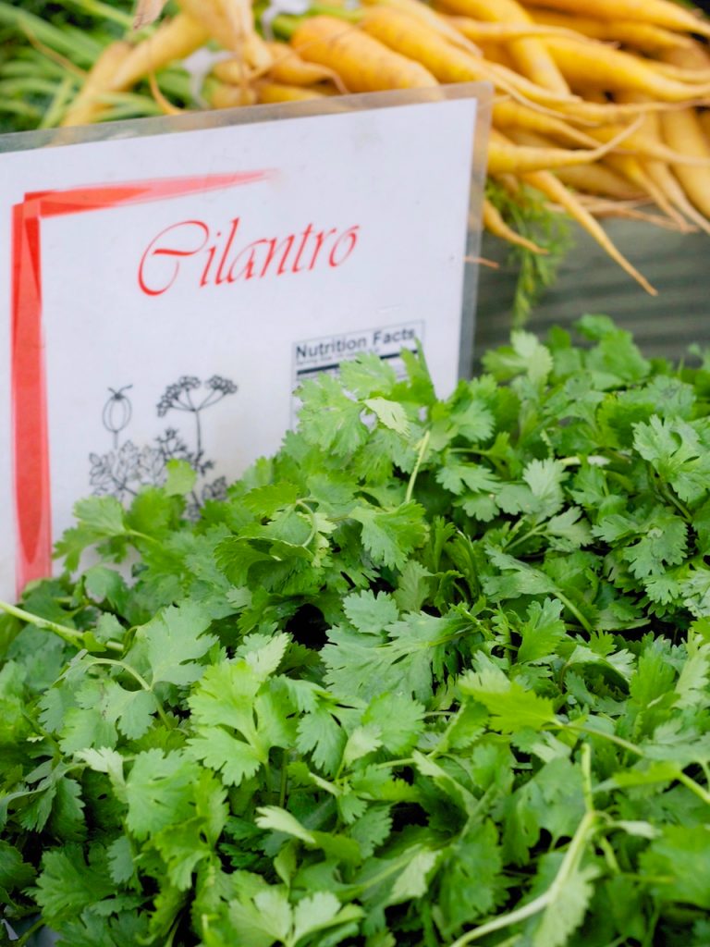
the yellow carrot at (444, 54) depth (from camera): 0.85 m
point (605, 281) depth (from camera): 0.92 m
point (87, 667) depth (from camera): 0.61 m
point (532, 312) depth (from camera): 0.92 m
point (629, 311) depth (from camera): 0.93 m
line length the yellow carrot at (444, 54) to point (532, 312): 0.17 m
